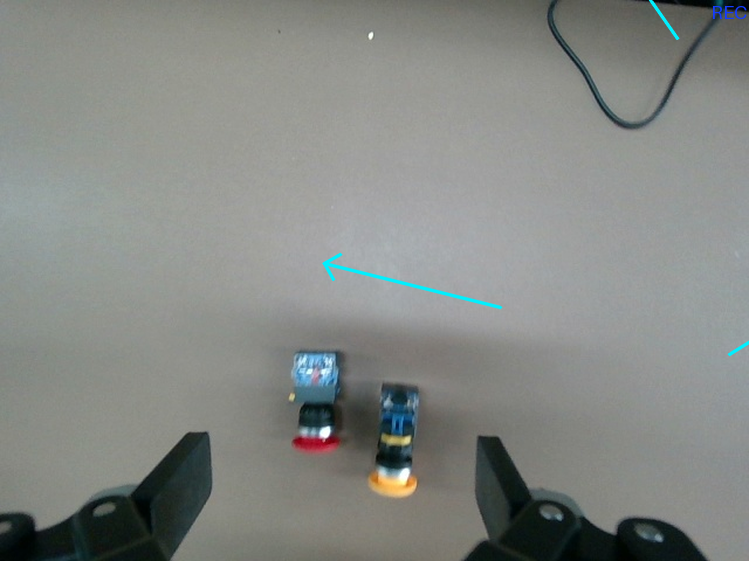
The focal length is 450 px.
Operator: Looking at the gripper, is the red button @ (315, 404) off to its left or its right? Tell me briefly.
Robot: Relative to the gripper, the red button @ (315, 404) is on the left.
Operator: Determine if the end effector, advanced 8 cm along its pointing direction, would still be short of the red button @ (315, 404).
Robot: yes
